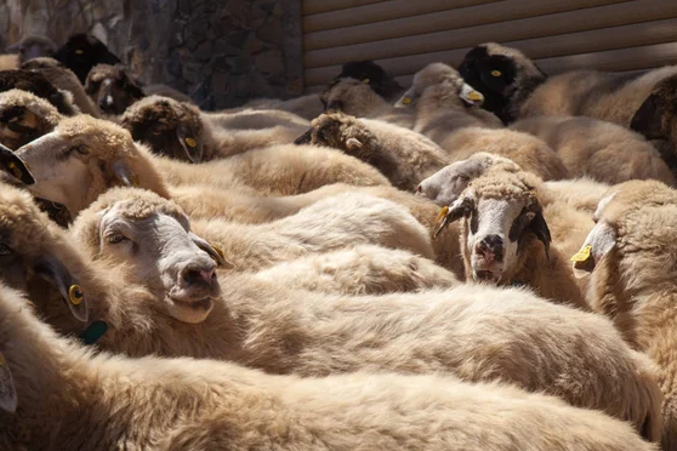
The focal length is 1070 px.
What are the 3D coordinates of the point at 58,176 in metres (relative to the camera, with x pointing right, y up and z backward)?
(-1.49, 0.26, -5.70)

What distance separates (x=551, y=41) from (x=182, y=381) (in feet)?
29.9

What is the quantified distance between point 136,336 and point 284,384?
112 cm

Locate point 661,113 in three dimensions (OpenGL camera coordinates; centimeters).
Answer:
(250, 87, -827)

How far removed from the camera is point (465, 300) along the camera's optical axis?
13.5ft

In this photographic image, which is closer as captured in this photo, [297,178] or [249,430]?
[249,430]

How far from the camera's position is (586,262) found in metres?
5.19

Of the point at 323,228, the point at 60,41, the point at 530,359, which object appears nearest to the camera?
the point at 530,359

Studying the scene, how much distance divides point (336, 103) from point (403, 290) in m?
5.92

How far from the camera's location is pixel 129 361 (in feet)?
9.80

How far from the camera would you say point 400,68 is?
1258 centimetres

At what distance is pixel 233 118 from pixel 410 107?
1723 mm

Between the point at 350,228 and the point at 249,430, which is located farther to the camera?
the point at 350,228

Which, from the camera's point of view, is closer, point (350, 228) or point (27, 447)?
point (27, 447)

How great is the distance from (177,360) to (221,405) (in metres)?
0.34

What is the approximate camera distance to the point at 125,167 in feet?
19.1

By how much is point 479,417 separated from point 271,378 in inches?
24.2

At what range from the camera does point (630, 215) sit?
5317 millimetres

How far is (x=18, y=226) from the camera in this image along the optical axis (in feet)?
12.1

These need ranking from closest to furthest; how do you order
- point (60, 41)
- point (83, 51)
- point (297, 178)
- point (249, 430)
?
point (249, 430)
point (297, 178)
point (83, 51)
point (60, 41)

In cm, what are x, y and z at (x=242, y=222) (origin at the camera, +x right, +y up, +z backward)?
(-54, 2, -593)

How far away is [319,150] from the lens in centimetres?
730

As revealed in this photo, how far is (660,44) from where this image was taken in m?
10.2
